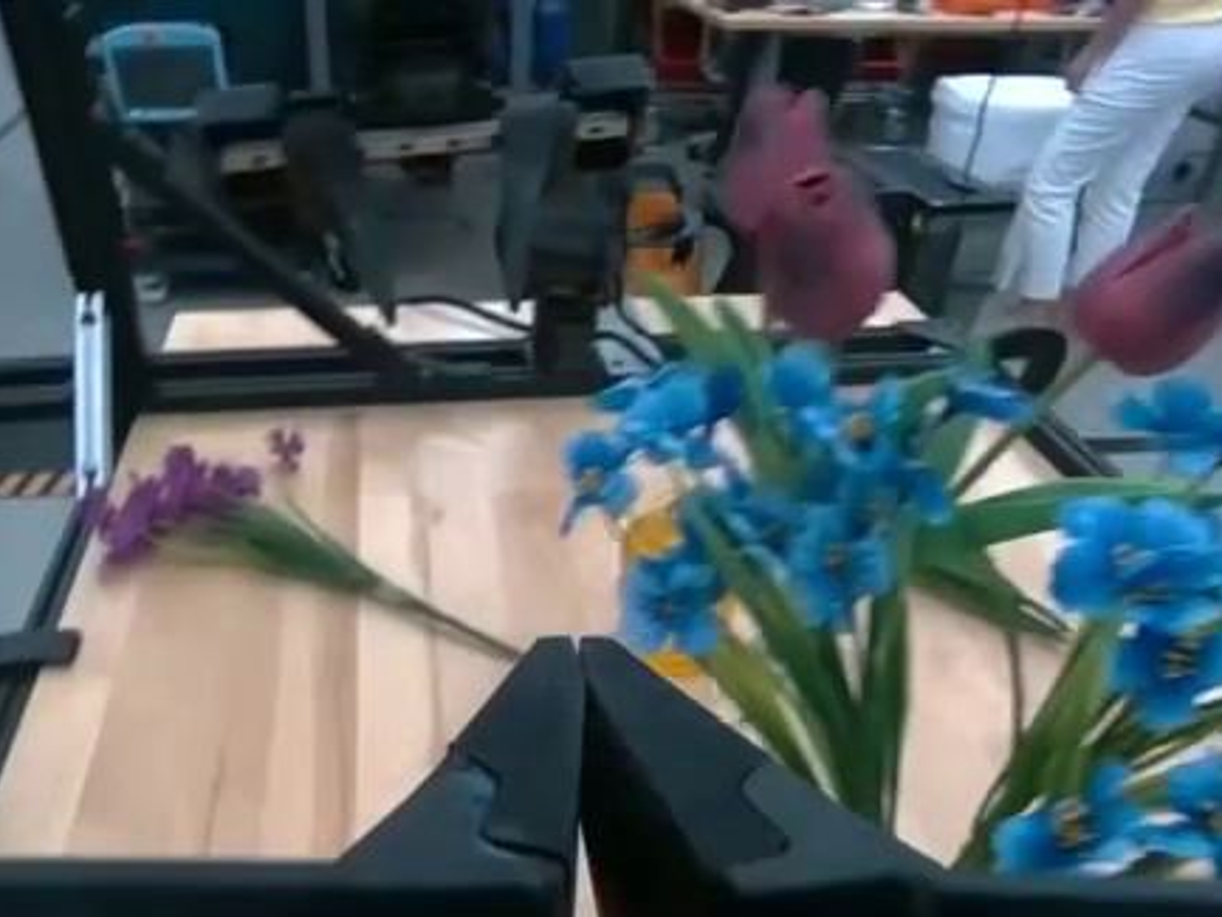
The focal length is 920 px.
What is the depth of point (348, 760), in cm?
48.3
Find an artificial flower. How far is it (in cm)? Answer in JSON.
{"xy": [1158, 297], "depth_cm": 24.1}
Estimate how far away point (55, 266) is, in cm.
296.1
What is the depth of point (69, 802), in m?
0.460
